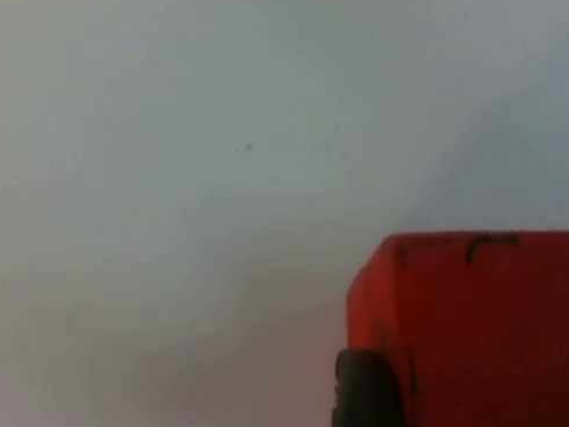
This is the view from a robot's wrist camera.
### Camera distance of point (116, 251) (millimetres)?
156 millimetres

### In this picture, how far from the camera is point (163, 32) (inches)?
6.8 inches

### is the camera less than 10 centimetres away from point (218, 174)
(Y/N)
N

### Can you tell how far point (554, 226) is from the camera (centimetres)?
16.9 centimetres

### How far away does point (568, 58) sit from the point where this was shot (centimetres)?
18.4 centimetres

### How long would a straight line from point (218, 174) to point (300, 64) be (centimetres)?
3.6 centimetres

